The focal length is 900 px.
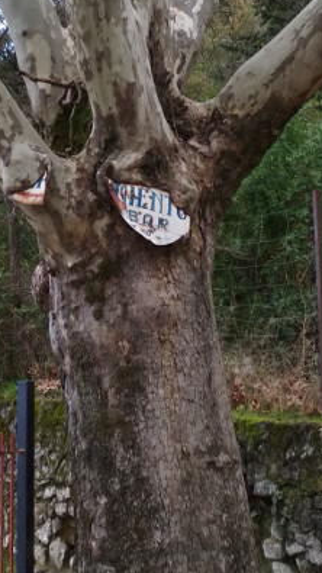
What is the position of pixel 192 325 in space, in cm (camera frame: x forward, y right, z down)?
(428, 15, 18)

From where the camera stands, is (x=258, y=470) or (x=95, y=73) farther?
(x=258, y=470)

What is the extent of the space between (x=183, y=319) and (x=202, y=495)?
30.9 inches

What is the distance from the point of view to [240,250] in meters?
8.59

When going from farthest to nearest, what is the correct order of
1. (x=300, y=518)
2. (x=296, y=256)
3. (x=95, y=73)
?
(x=296, y=256), (x=300, y=518), (x=95, y=73)

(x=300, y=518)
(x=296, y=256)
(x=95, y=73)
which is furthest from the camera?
(x=296, y=256)

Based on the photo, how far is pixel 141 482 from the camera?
4076 mm

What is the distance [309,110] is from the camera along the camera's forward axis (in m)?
11.0

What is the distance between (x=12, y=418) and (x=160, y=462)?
4067 mm

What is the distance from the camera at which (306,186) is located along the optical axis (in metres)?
8.62

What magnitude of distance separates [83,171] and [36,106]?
0.93 meters

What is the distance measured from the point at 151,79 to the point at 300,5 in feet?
23.9

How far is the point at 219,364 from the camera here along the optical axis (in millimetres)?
4412

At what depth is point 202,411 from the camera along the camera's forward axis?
4.23 meters

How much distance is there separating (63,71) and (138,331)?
157 centimetres

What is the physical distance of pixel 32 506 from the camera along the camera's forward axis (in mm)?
6610

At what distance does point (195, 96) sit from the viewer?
11076 millimetres

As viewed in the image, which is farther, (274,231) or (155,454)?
(274,231)

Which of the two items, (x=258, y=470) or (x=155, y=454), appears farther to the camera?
(x=258, y=470)

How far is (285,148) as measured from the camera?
9067 mm

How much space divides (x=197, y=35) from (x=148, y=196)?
1.46m

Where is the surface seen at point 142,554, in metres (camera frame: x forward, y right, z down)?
(4.02, -0.08, 1.15)

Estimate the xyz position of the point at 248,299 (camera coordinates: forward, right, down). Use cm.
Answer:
(849, 82, 11)
